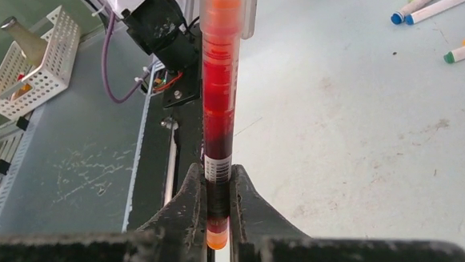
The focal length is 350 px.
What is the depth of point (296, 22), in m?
0.555
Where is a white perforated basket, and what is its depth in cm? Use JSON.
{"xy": [47, 79], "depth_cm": 80.7}
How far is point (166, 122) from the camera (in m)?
0.564
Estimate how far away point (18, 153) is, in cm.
77.6
